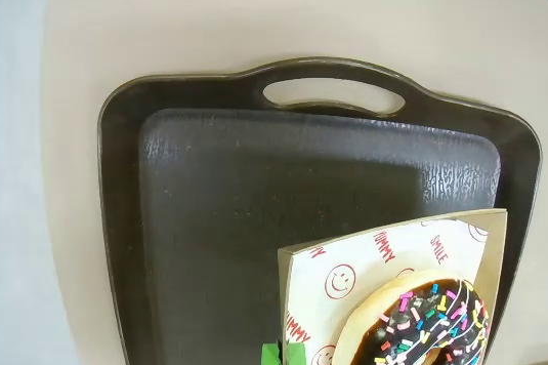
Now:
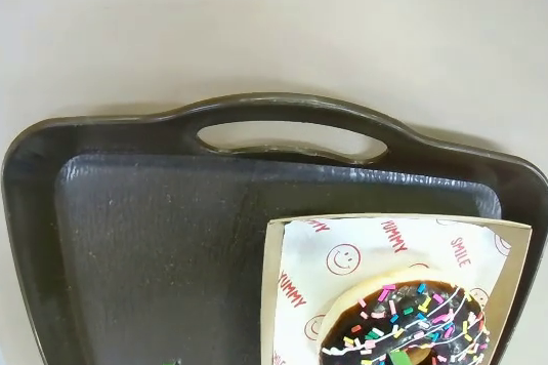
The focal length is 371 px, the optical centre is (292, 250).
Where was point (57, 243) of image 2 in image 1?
[135, 184]
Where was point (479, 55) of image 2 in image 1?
[474, 36]
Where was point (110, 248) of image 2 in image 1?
[182, 187]
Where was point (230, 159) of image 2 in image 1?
[286, 113]
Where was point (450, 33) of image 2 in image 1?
[449, 20]
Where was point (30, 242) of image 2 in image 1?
[113, 180]
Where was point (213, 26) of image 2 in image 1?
[271, 14]
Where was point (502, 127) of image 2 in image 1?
[496, 92]
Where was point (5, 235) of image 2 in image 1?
[84, 180]
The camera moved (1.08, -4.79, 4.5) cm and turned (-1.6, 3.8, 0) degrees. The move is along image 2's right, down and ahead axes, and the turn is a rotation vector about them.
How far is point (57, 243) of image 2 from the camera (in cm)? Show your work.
Match in image 1: (135, 184)
Lens distortion: too large to triangulate
Depth ≈ 18.2 cm
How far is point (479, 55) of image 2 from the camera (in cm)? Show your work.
Match in image 1: (474, 36)
Lens distortion: too large to triangulate
Depth ≈ 16.3 cm
